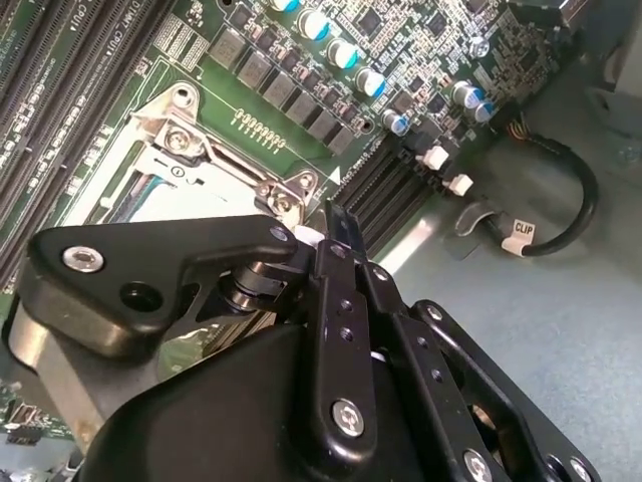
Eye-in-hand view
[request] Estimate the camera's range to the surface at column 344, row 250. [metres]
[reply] I'd say 0.122 m.
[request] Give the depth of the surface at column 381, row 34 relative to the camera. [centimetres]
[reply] The surface at column 381, row 34 sits about 13.8 cm away.
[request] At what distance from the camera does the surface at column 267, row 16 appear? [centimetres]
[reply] Maybe 12.4 cm.
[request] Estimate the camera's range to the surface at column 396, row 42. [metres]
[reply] That's 0.141 m.
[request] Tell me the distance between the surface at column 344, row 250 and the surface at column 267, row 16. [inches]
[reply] ~3.1 in
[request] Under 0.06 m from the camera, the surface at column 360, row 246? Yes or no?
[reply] no
